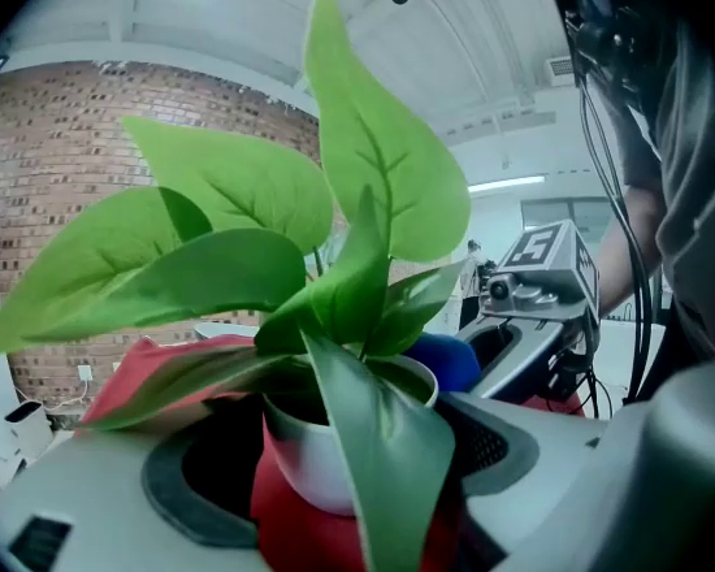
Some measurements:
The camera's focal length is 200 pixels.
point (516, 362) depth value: 4.5 inches
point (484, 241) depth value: 151.4 inches
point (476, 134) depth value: 85.7 inches
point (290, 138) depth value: 61.4 inches
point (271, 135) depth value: 56.3 inches
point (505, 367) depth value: 4.6 inches
